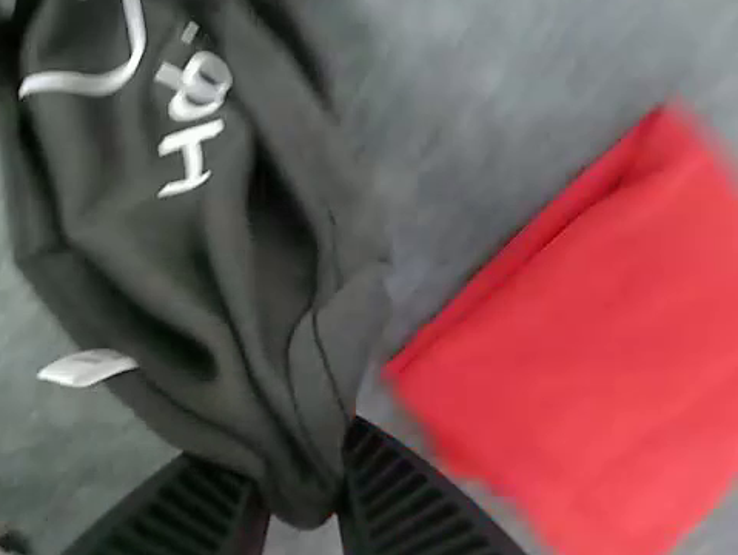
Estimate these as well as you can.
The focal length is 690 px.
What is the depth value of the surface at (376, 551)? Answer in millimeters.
95
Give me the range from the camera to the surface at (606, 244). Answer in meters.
0.279
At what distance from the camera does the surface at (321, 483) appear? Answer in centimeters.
11.8
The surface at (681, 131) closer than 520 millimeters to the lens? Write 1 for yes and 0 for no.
1
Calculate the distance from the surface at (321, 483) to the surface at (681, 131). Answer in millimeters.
238
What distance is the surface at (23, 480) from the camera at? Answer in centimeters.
25.3
